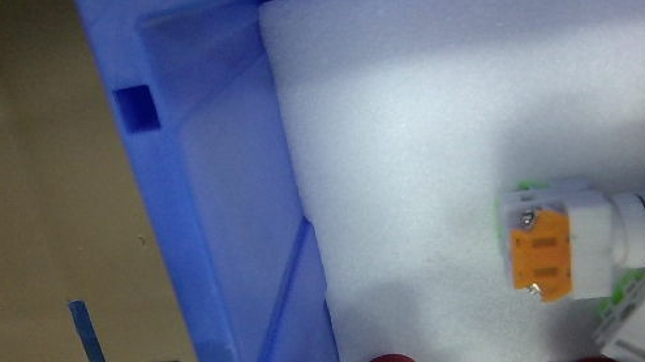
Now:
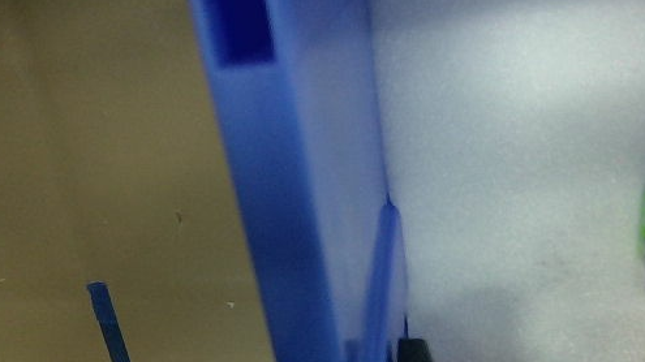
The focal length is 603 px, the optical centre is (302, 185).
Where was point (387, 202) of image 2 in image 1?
[303, 218]
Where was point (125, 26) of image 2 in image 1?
[89, 86]
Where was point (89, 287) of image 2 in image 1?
[69, 305]
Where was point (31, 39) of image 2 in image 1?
[13, 100]
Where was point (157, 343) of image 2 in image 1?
[130, 350]
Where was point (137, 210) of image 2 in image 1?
[107, 236]
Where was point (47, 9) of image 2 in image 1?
[25, 75]
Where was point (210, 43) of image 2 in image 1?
[118, 120]
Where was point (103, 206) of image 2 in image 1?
[78, 235]
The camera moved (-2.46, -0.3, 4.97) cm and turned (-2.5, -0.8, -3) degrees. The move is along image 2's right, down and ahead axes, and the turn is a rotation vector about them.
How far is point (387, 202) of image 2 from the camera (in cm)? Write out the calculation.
In image 1: (303, 218)
Lens distortion: small
Without the rotation = (303, 218) rotated by (2.5, 0.8, 3) degrees = (310, 192)
Parallax in x = 310 - 387 = -77 px
Pixels from centre = 310 - 302 = 8 px
Depth = (focal length · move right - pixels from centre · move ahead) / parallax = (603 · (-2.46) - 8 · 4.97) / (-77) = (-1483.38 - 39.76) / (-77) = -1523.14 / (-77) = 19.8 cm
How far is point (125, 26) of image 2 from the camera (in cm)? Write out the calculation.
In image 1: (89, 86)
Lens distortion: small
Without the rotation = (89, 86) rotated by (2.5, 0.8, 3) degrees = (103, 48)
Parallax in x = 103 - 125 = -22 px
Pixels from centre = 103 - 302 = -199 px
Depth = (focal length · move right - pixels from centre · move ahead) / parallax = (603 · (-2.46) - (-199) · 4.97) / (-22) = (-1483.38 - (-989.03)) / (-22) = -494.35 / (-22) = 22.5 cm
